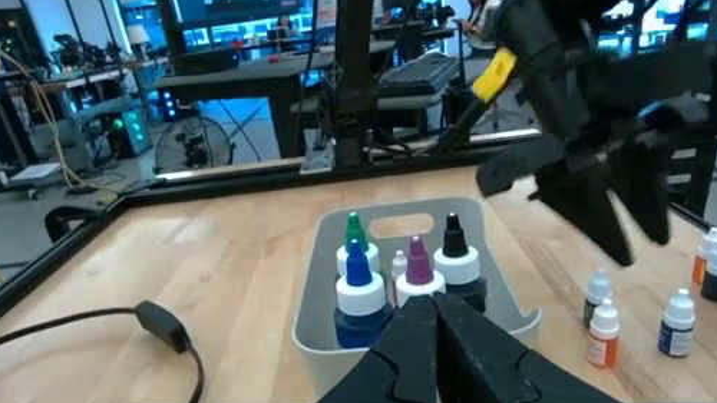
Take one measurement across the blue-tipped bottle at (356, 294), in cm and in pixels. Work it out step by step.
Real size ≈ 2.8 cm
Endpoints: (337, 294), (386, 294)
Size in the image = 386 − 337 = 49 px
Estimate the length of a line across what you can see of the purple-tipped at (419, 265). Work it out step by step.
Real size ≈ 2.6 cm
Endpoints: (419, 238), (419, 284)
Size in the image = 284 − 238 = 46 px
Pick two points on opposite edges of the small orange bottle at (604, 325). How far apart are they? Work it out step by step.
Real size ≈ 4.8 cm
Endpoints: (600, 366), (607, 299)
Size in the image = √((607 − 600)² + (366 − 299)²) = 67 px
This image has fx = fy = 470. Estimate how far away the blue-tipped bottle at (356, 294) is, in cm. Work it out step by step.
Depth = focal length × real size ÷ size in the image = 470 × 2.8 ÷ 49 = 26.9 cm
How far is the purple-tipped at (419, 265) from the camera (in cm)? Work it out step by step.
Depth = focal length × real size ÷ size in the image = 470 × 2.6 ÷ 46 = 26.6 cm
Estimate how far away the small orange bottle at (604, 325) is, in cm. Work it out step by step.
Depth = focal length × real size ÷ size in the image = 470 × 4.8 ÷ 67 = 33.7 cm
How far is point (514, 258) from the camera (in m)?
0.470
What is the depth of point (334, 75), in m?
0.664
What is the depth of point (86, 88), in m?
3.832
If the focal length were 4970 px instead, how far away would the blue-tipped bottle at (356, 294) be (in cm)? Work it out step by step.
Depth = focal length × real size ÷ size in the image = 4970 × 2.8 ÷ 49 = 284.0 cm
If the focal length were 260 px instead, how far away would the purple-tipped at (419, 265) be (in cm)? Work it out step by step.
Depth = focal length × real size ÷ size in the image = 260 × 2.6 ÷ 46 = 14.7 cm
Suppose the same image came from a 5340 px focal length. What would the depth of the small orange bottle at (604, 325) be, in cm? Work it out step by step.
Depth = focal length × real size ÷ size in the image = 5340 × 4.8 ÷ 67 = 382.6 cm
